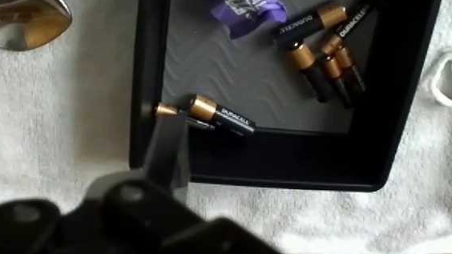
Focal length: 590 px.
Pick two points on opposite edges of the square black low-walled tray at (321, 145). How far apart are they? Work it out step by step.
Actual size: about 17.1 cm
Opposite edges: (135, 39), (420, 69)
Size in the image = sqrt((420 - 135)^2 + (69 - 39)^2) = 287 px
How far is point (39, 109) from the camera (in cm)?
40.3
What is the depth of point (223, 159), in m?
0.396
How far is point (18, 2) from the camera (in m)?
0.352
